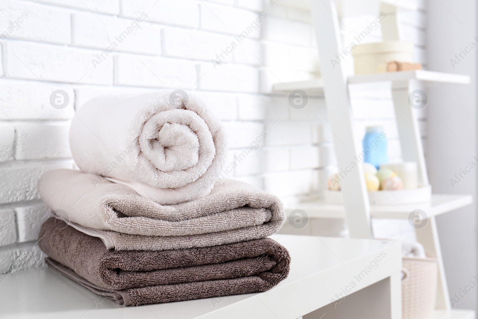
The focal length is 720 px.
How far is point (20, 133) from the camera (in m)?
1.28
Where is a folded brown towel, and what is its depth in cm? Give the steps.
Location: (164, 267)
Edges: (47, 261), (286, 275)
Span in the image = √((286 - 47)² + (275 - 261)²) = 239 px
True span ≈ 35.6 cm
Distance = focal length × true span / span in the image = 720 × 35.6 / 239 = 107.2 cm
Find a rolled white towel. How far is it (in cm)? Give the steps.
Location: (151, 144)
Edges: (70, 127), (226, 157)
Span in the image = √((226 - 70)² + (157 - 127)²) = 159 px
True span ≈ 23.8 cm
Distance = focal length × true span / span in the image = 720 × 23.8 / 159 = 107.8 cm
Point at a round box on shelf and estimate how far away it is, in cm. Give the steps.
Location: (387, 196)
Edges: (323, 198), (430, 195)
Span in the image = √((430 - 323)² + (198 - 195)²) = 107 px
True span ≈ 25.9 cm
Distance = focal length × true span / span in the image = 720 × 25.9 / 107 = 174.3 cm
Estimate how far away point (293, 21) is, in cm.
187.8
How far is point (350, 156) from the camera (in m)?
1.66
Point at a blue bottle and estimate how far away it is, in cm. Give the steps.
Location: (375, 146)
Edges: (373, 126), (377, 169)
Span in the image = √((377 - 373)² + (169 - 126)²) = 43 px
True span ≈ 11.4 cm
Distance = focal length × true span / span in the image = 720 × 11.4 / 43 = 190.9 cm
